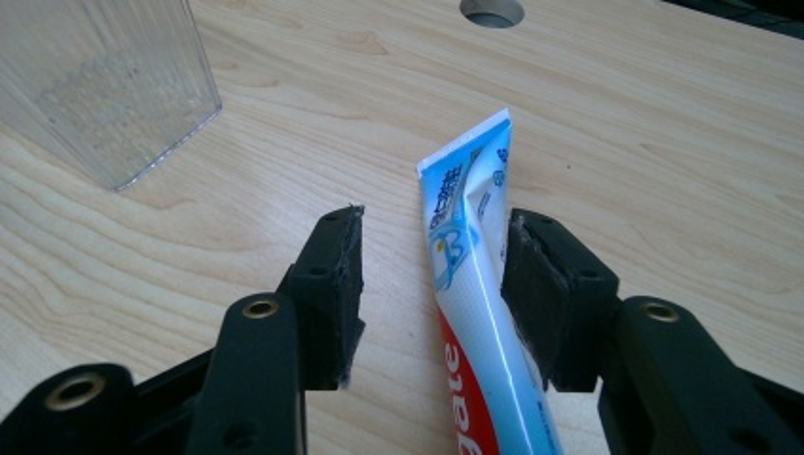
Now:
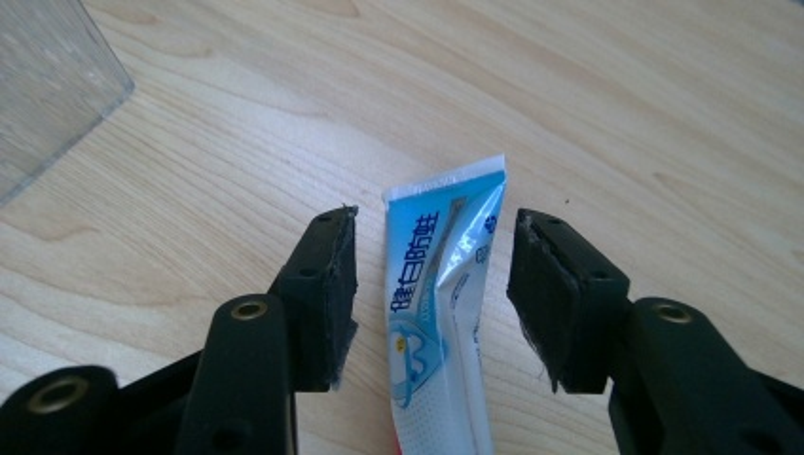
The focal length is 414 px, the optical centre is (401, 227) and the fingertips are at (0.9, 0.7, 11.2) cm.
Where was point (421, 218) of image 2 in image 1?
[448, 172]
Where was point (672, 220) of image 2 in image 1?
[662, 177]
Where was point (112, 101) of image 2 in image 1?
[206, 116]
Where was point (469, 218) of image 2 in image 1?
[485, 157]
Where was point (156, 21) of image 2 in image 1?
[237, 66]
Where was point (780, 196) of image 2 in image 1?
[756, 155]
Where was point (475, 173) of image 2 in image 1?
[487, 127]
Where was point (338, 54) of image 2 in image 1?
[373, 78]
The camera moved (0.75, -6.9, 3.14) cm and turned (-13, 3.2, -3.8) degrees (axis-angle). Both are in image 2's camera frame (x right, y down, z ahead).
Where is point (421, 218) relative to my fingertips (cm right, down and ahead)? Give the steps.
Same point in image 1: (448, 172)
Lens distortion: small
Corrected for the turn = (448, 172) rotated by (13, -3.2, 3.8) degrees = (434, 75)
Disparity in y = 75 - 218 = -143 px
Pixels from centre = 75 - 227 = -152 px
Depth = (focal length * move down - pixels from centre * move ahead) / disparity = (414 * (-6.9) - (-152) * 3.14) / (-143) = (-2856.6 - (-477.28)) / (-143) = -2379.32 / (-143) = 16.6 cm
Right of the camera = (x - centre x) * depth / focal length = (421 - 401) * 16.6 / 414 = 0.8 cm
Down from the camera = (y - centre y) * depth / focal length = (218 - 227) * 16.6 / 414 = -0.4 cm
Offset = (right, down, depth) - fingertips = (0.8, -0.4, 16.6) - (0.9, 0.7, 11.2) = (-0.1, -1.1, 5.4) cm
Between the fingers? no
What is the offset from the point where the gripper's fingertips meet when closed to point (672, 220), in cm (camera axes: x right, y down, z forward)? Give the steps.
Same point in image 1: (662, 177)
Lens distortion: small
Corrected for the turn = (662, 177) rotated by (13, -3.2, 3.8) degrees = (648, 98)
Disparity in y = 98 - 220 = -122 px
Pixels from centre = 98 - 227 = -129 px
Depth = (focal length * move down - pixels from centre * move ahead) / disparity = (414 * (-6.9) - (-129) * 3.14) / (-122) = (-2856.6 - (-405.06)) / (-122) = -2451.54 / (-122) = 20.1 cm
Right of the camera ≈ 13.3 cm
Down from the camera ≈ -0.3 cm
Offset = (right, down, depth) - fingertips = (13.3, -0.3, 20.1) - (0.9, 0.7, 11.2) = (12.4, -1.0, 8.9) cm
Between the fingers? no
